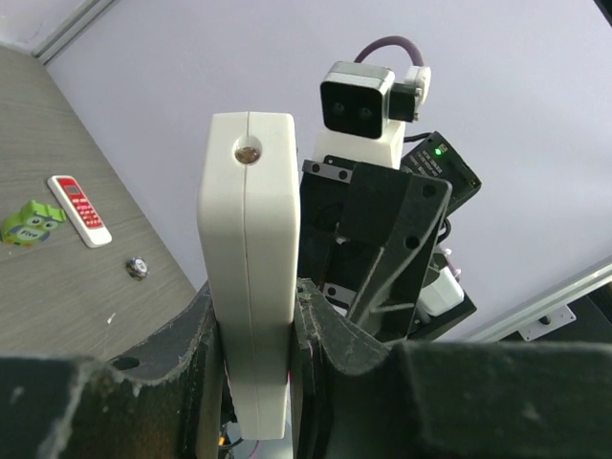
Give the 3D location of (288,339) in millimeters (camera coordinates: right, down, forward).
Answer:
(-5, 29, 110)

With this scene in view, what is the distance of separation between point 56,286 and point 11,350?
12.0 centimetres

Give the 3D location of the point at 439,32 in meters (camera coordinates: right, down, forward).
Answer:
(0.250, -0.373, 0.800)

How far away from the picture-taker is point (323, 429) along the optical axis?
2.68 inches

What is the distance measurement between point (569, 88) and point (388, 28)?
348mm

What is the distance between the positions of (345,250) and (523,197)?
670 mm

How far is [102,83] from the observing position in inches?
33.96

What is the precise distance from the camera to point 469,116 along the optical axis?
815 millimetres

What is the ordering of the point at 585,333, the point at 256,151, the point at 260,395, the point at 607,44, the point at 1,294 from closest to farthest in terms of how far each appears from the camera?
the point at 256,151, the point at 260,395, the point at 1,294, the point at 607,44, the point at 585,333

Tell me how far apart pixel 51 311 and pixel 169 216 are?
16.18 inches

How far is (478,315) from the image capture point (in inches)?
33.69

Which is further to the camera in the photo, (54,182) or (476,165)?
(476,165)

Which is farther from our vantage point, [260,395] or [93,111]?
[93,111]

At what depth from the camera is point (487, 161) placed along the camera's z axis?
0.822 meters

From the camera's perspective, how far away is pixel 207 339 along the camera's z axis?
3.48 inches

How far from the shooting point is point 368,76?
25.6 centimetres

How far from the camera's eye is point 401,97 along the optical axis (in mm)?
255

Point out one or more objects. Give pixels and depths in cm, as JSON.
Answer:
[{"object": "remote control", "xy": [80, 211], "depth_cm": 63.7}]
